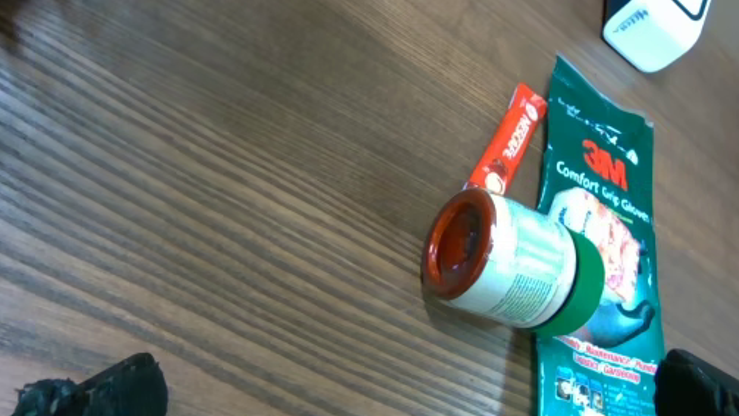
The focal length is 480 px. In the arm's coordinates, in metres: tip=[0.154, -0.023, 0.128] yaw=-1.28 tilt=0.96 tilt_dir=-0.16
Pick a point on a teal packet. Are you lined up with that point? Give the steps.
Teal packet: at (598, 362)
Going straight down, the gripper lands at: (239, 386)
Offset right in the image ≈ 0.230 m
Offset up in the image ≈ 0.019 m
Image right, in the arm's axes = (cos(yaw), sin(yaw)) = (cos(-1.28), sin(-1.28)) = (0.287, -0.958)
Image up, in the arm's axes = (-sin(yaw), cos(yaw)) = (0.958, 0.287)
Move = offset right · image right + offset up · image up = 0.230 · (0.287, -0.958) + 0.019 · (0.958, 0.287) = (0.084, -0.215) m
New position = tip + move = (0.154, -0.023) + (0.084, -0.215) = (0.238, -0.238) m
Distance to move = √(0.084² + (-0.215)²) = 0.231 m
Lined up (within 0.02 m)? 0.231 ≥ 0.02, so no
